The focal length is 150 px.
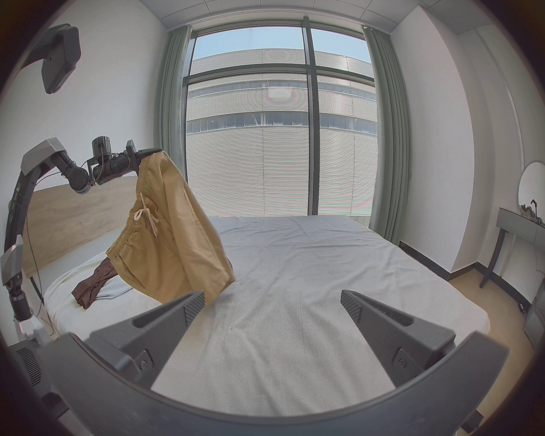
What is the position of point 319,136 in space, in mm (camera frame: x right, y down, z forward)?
(467, -810, 1305)

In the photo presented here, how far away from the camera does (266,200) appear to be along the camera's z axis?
1600 mm

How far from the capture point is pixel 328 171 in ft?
4.680

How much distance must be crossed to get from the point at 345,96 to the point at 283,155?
0.984m

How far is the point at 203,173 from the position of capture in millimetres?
1515

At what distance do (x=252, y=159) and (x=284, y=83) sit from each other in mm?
969

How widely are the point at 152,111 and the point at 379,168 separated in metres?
2.564

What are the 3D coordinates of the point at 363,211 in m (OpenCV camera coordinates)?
(1.038, -0.078, 1.507)

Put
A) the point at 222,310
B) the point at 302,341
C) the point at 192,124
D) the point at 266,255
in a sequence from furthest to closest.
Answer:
1. the point at 192,124
2. the point at 266,255
3. the point at 222,310
4. the point at 302,341

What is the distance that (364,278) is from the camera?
0.505 m

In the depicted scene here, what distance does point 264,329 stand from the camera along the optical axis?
1.112 ft

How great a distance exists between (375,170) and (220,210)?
1.809 metres

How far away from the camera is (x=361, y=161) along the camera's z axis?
1386mm

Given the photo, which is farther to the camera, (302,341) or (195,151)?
(195,151)

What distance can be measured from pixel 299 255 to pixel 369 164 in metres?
1.383

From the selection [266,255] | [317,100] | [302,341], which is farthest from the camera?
[317,100]

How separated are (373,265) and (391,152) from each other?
1350 millimetres

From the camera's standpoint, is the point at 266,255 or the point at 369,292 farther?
the point at 266,255

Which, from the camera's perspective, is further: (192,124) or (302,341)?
(192,124)

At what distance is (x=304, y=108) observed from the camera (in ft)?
4.466

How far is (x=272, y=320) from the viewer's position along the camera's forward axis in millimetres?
367

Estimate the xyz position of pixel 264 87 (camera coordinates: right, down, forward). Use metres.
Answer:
(-0.084, -1.446, 1.296)

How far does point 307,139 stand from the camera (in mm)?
1450
